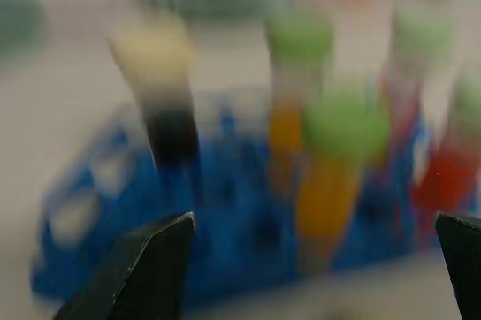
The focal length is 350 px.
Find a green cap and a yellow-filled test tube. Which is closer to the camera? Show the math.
Green cap: at (299, 34), depth: about 16.0 cm
Yellow-filled test tube: at (345, 126), depth: about 12.5 cm
Compare the depths: 12.5 < 16.0
Closer to the camera: yellow-filled test tube
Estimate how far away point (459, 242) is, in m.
0.09
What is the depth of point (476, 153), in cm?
15.9
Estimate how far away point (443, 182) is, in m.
0.18
